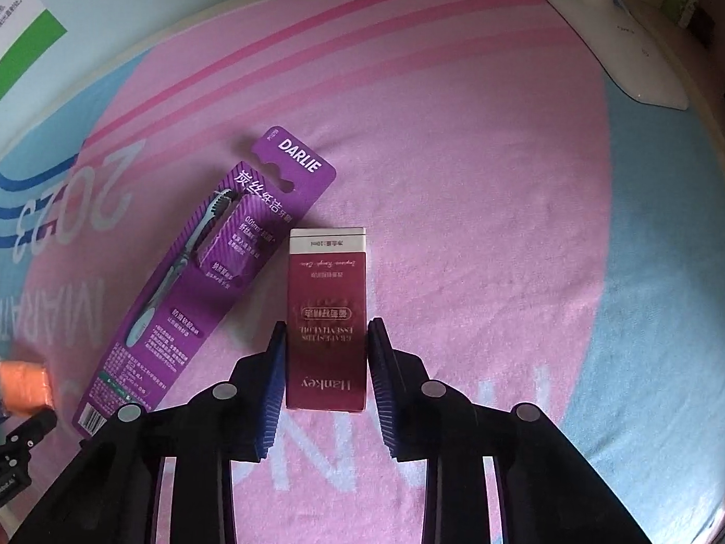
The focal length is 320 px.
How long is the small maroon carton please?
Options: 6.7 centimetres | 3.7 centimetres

6.7 centimetres

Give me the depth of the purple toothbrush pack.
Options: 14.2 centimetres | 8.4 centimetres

14.2 centimetres

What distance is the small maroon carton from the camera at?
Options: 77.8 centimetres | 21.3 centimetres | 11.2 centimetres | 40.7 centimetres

11.2 centimetres

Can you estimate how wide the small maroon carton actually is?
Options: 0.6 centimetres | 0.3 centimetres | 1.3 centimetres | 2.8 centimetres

2.8 centimetres

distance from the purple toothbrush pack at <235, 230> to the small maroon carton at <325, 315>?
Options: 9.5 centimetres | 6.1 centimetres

6.1 centimetres

